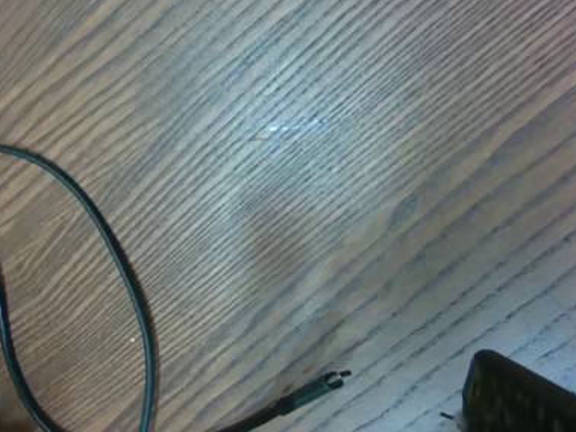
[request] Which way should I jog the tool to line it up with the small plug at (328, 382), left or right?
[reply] right
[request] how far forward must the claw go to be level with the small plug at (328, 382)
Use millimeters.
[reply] approx. 93 mm
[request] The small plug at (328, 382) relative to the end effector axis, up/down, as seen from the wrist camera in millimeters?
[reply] 97 mm down
